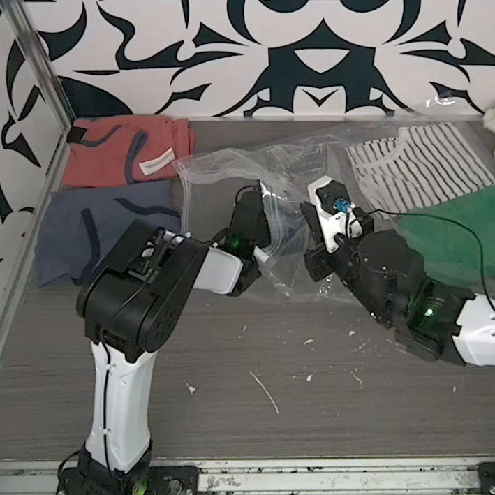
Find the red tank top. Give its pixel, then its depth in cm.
(102, 151), 112.8 cm
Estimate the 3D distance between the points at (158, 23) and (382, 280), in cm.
75.1
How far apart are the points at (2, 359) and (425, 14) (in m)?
1.00
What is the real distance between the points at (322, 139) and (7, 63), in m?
0.64
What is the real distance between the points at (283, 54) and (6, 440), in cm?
84.1
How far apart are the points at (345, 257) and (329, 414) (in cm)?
31.6
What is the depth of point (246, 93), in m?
1.22
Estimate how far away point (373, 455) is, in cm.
80.1
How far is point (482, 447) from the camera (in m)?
0.80
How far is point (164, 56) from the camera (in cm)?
112.7
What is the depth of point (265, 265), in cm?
82.2
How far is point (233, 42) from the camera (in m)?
1.11
